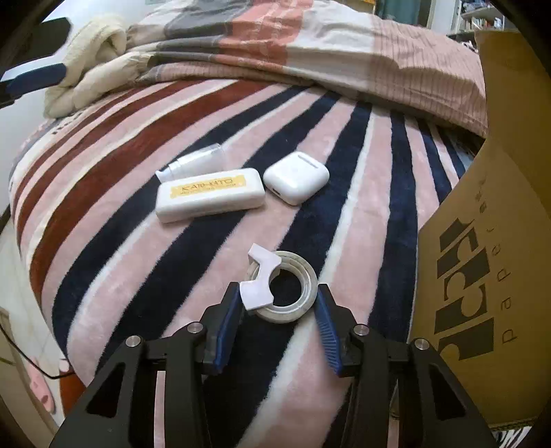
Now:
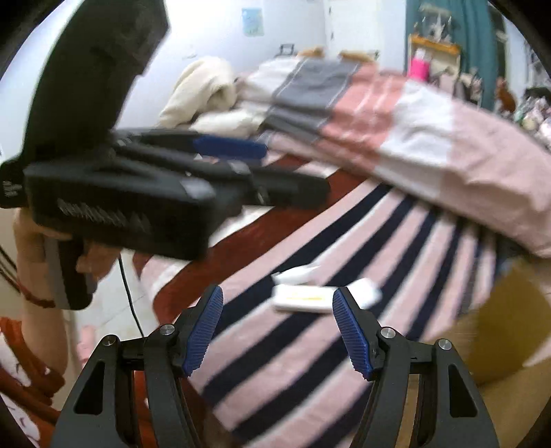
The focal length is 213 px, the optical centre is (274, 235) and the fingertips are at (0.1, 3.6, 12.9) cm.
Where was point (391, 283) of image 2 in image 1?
[336, 159]
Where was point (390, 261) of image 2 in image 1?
[326, 139]
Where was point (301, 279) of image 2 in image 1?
[199, 167]
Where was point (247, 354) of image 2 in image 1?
[128, 311]
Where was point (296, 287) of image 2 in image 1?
[191, 178]
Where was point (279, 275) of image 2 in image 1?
[164, 170]
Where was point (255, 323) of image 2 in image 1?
[135, 256]
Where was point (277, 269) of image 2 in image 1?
[162, 168]
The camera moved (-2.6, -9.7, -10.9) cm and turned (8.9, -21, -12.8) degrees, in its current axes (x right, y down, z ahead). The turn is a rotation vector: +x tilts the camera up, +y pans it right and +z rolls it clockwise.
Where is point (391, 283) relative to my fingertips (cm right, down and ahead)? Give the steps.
Match in image 1: (336, 159)
Lens distortion: too large to triangulate
Depth ≈ 28.3 cm
Right of the camera ≈ 17.6 cm
Down from the camera ≈ 7.2 cm
From the fingertips = (right, down, depth) - fingertips = (17.6, 7.2, 28.3) - (0.1, 3.6, 12.9) = (17.5, 3.6, 15.4) cm
Would closing now pinch that exact spot? no
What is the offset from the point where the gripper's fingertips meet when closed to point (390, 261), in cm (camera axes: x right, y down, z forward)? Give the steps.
Match in image 1: (326, 139)
Lens distortion: too large to triangulate
Depth ≈ 31.0 cm
Right of the camera ≈ 18.8 cm
Down from the camera ≈ 4.2 cm
From the fingertips = (right, down, depth) - fingertips = (18.8, 4.2, 31.0) - (0.1, 3.6, 12.9) = (18.7, 0.6, 18.1) cm
Would closing now pinch that exact spot? no
